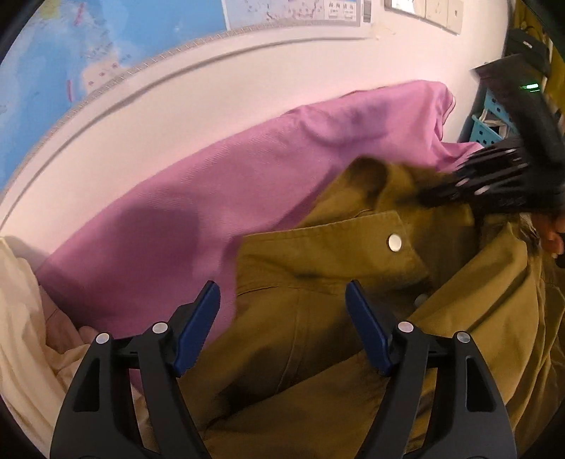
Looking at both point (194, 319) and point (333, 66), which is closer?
point (194, 319)

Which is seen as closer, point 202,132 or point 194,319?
point 194,319

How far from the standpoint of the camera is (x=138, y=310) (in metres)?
0.18

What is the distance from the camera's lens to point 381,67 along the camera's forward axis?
0.18 m

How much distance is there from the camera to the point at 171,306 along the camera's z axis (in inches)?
7.62

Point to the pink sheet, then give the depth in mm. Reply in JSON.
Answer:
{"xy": [198, 211], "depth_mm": 179}

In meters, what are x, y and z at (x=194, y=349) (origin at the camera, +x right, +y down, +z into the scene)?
(-0.036, 0.049, 0.073)

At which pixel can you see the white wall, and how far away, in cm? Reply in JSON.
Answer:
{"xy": [211, 102], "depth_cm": 13.9}

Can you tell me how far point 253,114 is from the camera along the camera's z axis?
166 mm

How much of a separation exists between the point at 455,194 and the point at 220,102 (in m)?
0.21

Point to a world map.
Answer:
(71, 53)

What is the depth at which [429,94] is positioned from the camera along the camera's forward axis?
0.754 ft

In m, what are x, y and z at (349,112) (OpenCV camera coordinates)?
(0.067, -0.119, 0.193)

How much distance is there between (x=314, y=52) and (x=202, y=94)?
10.2 centimetres

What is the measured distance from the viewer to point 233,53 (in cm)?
11.5

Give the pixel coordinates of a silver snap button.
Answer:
(395, 243)

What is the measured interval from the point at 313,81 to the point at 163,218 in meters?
0.18

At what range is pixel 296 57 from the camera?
0.14 metres

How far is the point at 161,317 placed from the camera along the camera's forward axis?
19.2 cm

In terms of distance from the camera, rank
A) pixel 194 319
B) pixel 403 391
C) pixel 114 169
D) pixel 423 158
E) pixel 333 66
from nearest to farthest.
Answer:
pixel 403 391 → pixel 194 319 → pixel 114 169 → pixel 333 66 → pixel 423 158

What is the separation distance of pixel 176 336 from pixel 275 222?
168mm
